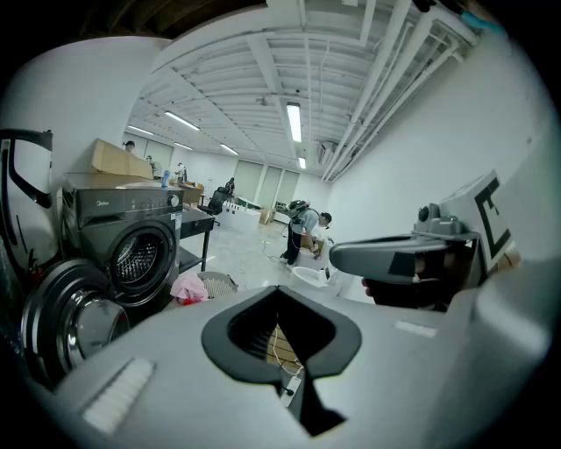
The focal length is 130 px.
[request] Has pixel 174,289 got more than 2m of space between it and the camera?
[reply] no
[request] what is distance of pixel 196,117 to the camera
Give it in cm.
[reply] Pixel 196,117 is at a depth of 281.6cm.
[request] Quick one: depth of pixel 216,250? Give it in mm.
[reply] Pixel 216,250 is at a depth of 2338mm.
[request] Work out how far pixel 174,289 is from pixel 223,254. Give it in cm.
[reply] The segment joining pixel 174,289 and pixel 223,254 has a length of 167.3cm.
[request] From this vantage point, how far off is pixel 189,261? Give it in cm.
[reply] Pixel 189,261 appears at a camera distance of 123.2cm.
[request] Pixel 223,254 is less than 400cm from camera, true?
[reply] yes
